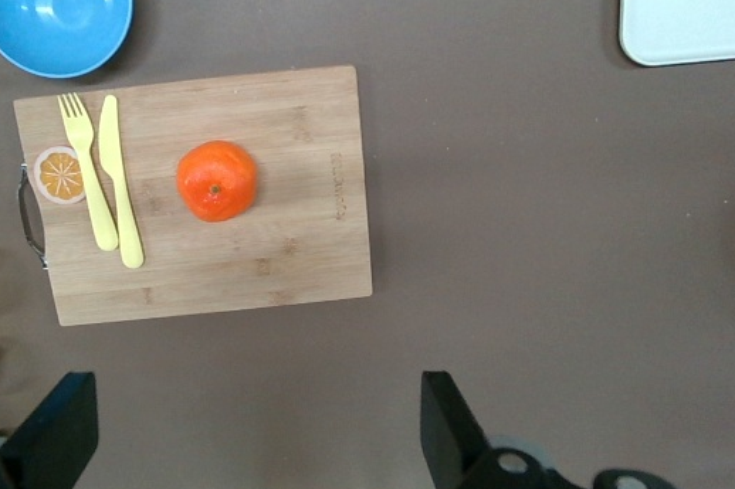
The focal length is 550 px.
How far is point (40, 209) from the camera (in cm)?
54.3
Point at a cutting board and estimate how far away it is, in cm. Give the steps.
Pixel: (298, 248)
Edges: (40, 211), (364, 180)
Size in pixels = sqrt((364 - 40)^2 + (211 - 180)^2) = 325 px
Physical size ≈ 32.3 cm
Distance = focal length * physical size / size in pixels = 550 * 32.3 / 325 = 54.7 cm
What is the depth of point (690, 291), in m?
0.594
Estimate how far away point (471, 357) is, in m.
0.602
